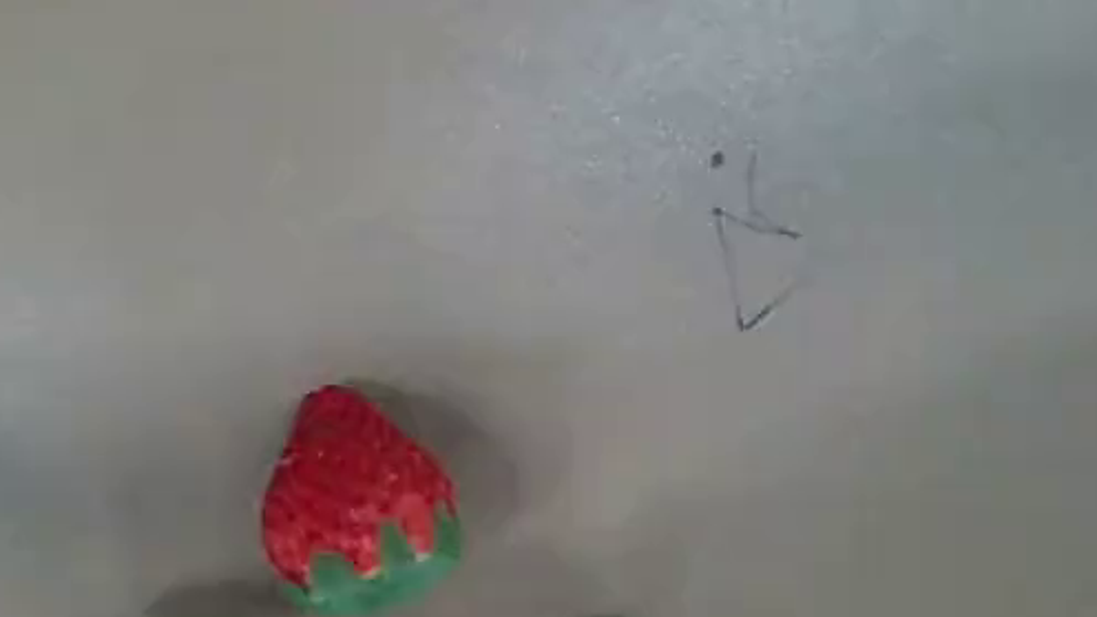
What does the strawberry at pixel (x=359, y=500) measure across?
Answer: approximately 3.2 cm
